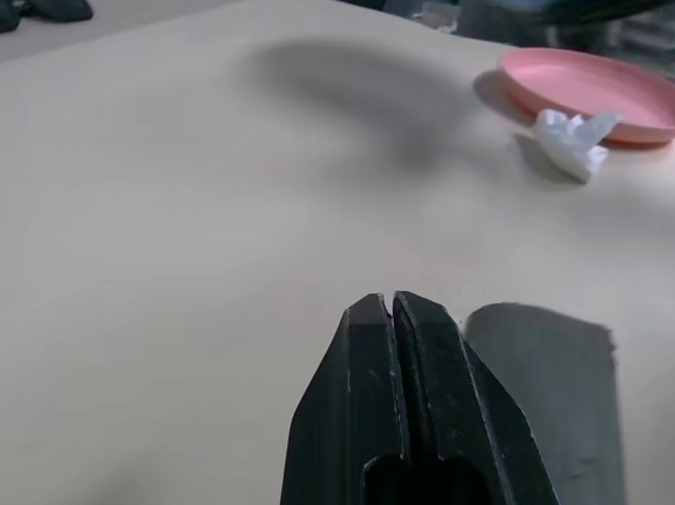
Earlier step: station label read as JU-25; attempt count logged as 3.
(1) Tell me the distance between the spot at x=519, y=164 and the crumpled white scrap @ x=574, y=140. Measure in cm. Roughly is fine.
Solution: About 4 cm, straight-line.
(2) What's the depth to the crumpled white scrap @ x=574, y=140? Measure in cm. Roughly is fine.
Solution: I'd say 36 cm.
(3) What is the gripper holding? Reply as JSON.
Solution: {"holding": null}
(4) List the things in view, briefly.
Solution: Pink plate, crumpled white scrap, black gripper, pale tabletop, grey patch, dark objects at the edges.
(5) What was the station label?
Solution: The station label was JU-25.
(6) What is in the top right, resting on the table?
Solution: It is a pink plate with a crumpled white scrap beside it.
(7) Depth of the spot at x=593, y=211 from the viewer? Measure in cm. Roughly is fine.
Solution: About 32 cm.
